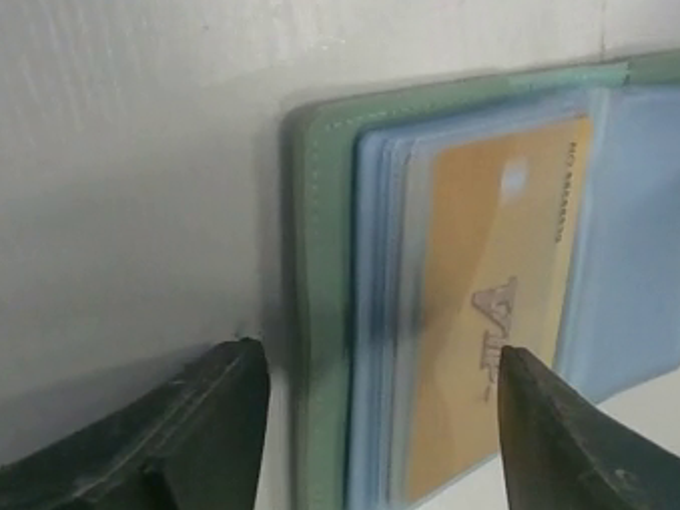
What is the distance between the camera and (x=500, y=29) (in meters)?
0.168

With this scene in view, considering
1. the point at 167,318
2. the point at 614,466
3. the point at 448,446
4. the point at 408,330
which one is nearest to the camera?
the point at 614,466

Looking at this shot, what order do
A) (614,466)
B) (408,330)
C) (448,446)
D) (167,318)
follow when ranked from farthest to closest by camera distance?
1. (448,446)
2. (408,330)
3. (167,318)
4. (614,466)

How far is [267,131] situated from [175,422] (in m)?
0.058

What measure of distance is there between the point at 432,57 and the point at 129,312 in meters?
0.077

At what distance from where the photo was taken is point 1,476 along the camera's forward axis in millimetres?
85

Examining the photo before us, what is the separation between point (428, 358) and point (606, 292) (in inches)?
2.64

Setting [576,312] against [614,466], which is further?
[576,312]

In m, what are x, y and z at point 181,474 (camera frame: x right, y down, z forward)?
(-0.019, 0.026, 0.094)

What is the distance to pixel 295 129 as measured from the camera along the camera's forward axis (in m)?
0.143

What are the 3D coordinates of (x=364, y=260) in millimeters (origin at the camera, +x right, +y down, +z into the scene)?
(5, 1, 154)

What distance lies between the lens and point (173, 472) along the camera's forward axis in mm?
91

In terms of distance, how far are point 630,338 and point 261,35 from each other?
151mm

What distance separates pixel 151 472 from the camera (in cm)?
8.6

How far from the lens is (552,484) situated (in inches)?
3.49

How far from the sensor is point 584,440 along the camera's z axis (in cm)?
9.2

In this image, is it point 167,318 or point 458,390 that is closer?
point 167,318

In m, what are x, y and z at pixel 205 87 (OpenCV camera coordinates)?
(-0.021, -0.027, 0.129)

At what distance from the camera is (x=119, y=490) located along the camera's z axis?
79 millimetres

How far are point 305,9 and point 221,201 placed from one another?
0.118 feet

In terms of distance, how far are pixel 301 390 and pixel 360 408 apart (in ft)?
0.047

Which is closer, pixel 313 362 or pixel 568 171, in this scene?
pixel 313 362

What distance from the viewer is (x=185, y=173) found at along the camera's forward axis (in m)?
0.132
